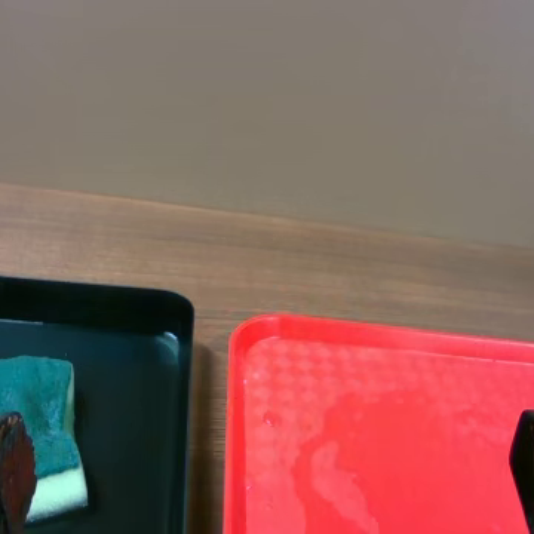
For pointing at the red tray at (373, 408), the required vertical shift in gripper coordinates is down.
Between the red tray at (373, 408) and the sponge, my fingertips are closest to the sponge.
